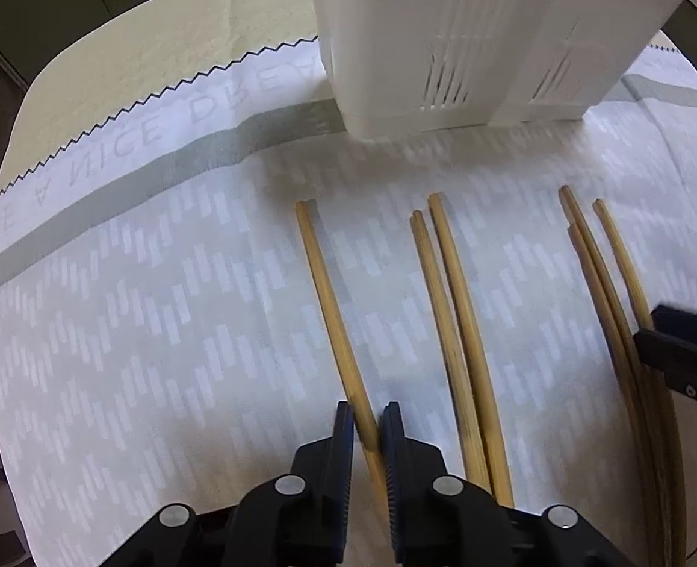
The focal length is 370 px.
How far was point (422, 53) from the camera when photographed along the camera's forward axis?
4.09 inches

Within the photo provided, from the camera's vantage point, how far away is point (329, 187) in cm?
14.7

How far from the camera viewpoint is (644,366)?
0.401 ft

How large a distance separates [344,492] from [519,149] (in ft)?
0.517

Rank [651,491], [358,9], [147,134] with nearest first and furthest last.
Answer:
[358,9] < [651,491] < [147,134]

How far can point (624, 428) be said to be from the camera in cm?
11.7

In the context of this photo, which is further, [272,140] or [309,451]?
[272,140]

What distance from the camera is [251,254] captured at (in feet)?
0.461

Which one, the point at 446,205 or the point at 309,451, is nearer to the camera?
the point at 309,451

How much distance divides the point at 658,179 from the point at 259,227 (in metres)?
0.213

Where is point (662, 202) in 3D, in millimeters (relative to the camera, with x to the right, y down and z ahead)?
(171, -51, 146)

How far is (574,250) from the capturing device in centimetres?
13.8

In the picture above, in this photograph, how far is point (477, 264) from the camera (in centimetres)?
13.7

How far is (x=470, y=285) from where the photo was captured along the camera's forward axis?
0.443 ft

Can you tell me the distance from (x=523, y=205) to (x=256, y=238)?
111 mm

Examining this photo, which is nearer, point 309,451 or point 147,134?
point 309,451

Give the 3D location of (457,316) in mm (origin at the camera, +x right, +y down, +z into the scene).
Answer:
(40, 12, 132)

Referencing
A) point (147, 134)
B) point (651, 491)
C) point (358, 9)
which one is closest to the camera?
point (358, 9)

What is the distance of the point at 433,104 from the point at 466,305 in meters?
0.081

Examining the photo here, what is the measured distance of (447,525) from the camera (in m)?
0.064

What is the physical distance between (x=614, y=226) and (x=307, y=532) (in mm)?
174

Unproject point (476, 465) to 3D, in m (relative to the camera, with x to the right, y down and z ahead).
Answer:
(0.046, 0.064, 0.115)

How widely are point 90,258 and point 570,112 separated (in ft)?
0.799
